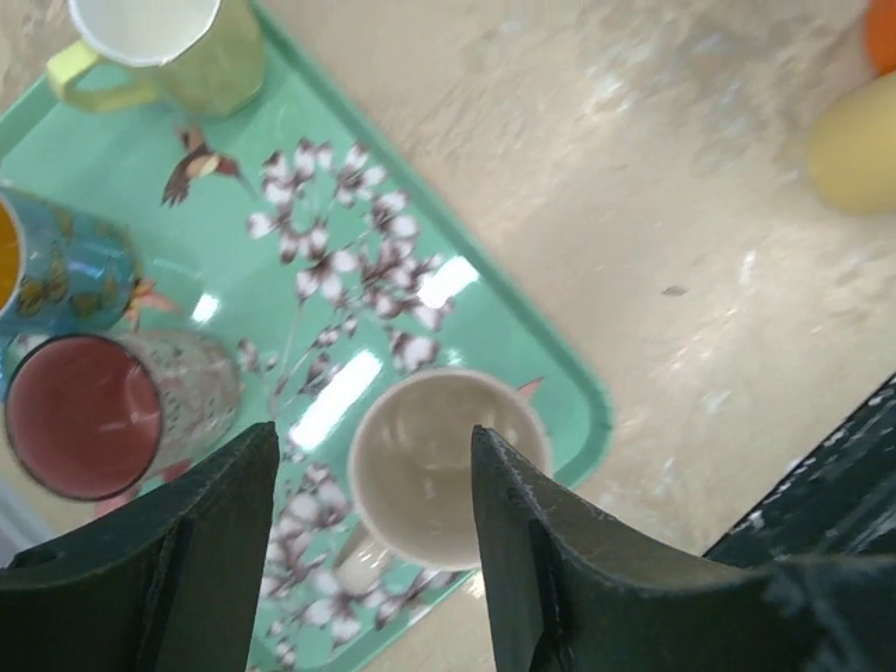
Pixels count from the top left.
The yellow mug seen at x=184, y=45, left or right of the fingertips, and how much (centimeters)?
left by 10.4

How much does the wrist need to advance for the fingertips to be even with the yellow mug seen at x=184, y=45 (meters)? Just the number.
0.234

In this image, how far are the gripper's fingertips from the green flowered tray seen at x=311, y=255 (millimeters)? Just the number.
285

